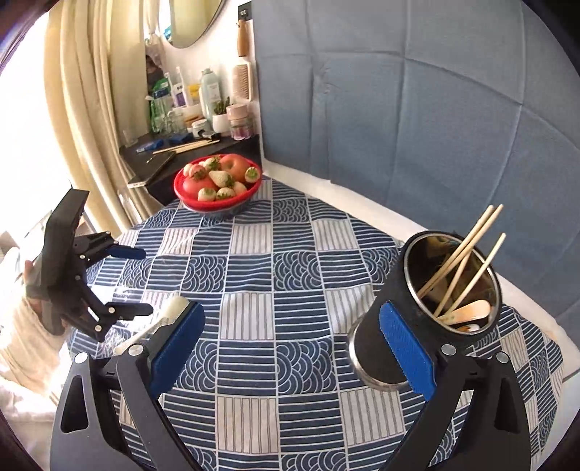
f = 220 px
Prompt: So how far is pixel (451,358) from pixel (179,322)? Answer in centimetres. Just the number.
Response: 11.4

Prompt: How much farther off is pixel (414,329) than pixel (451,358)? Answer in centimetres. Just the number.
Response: 2.3

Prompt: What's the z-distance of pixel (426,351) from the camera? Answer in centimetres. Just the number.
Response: 6.6

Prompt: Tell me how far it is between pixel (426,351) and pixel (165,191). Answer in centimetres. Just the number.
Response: 55.5

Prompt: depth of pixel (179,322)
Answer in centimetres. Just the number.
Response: 8.8

